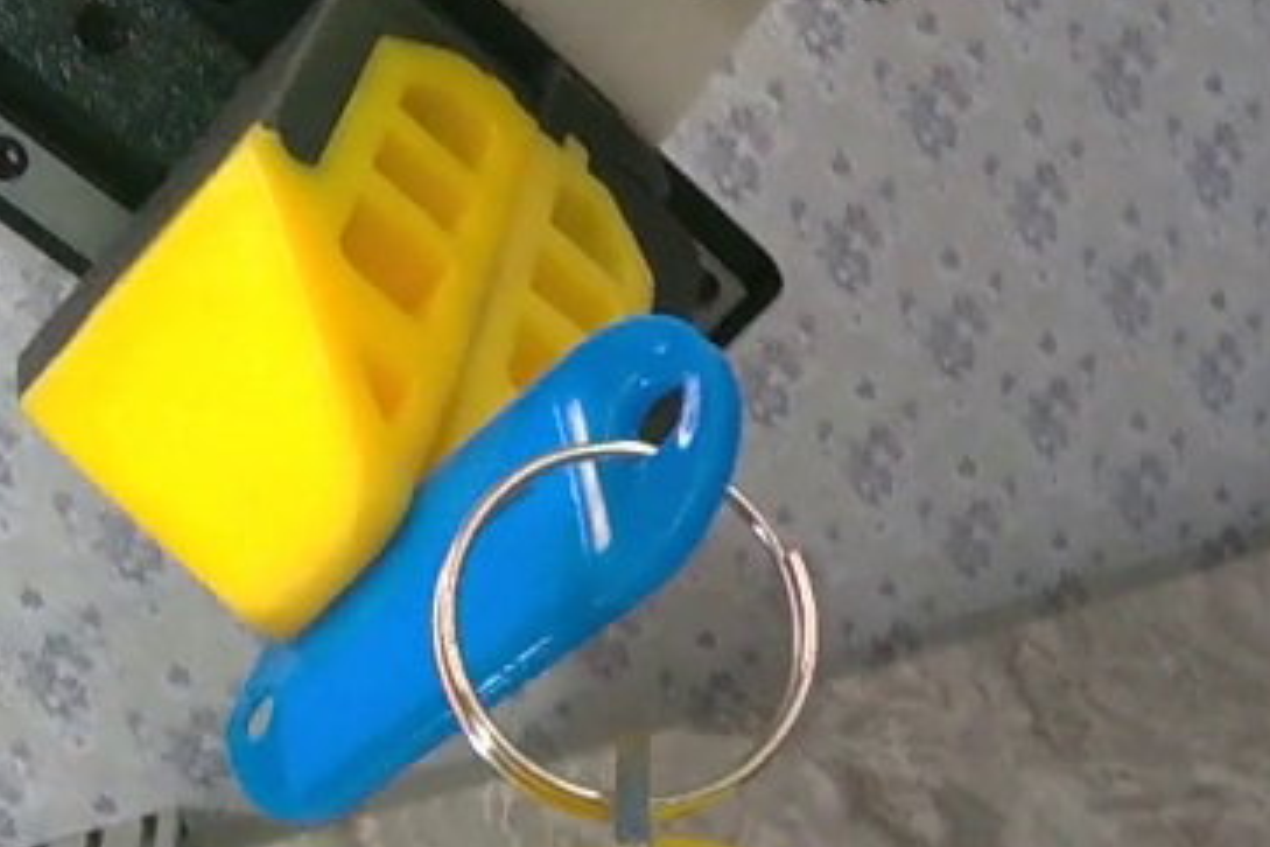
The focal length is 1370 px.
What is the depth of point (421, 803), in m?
0.724
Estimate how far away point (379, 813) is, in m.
0.719
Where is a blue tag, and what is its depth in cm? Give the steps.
Pixel: (488, 558)
Edges: (243, 787), (733, 369)
Size in the image = sqrt((733 - 243)^2 + (787 - 369)^2) = 644 px
True size: about 4.7 cm
Depth = focal length * true size / size in the image = 1370 * 4.7 / 644 = 10.0 cm
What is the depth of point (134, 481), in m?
0.111
